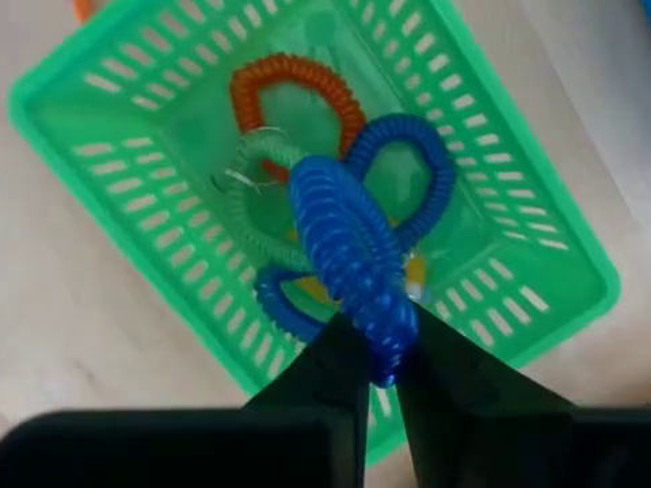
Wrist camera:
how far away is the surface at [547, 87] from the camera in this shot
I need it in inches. Its depth is about 6.7 inches.
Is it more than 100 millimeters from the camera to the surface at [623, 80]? Yes.
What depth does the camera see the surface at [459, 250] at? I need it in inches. Estimated at 7.2 inches.
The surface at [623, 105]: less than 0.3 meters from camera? Yes.
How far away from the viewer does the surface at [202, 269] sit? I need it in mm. Roughly 149 millimeters.
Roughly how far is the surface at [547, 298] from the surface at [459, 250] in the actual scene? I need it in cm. Straight line: 4.6 centimeters.
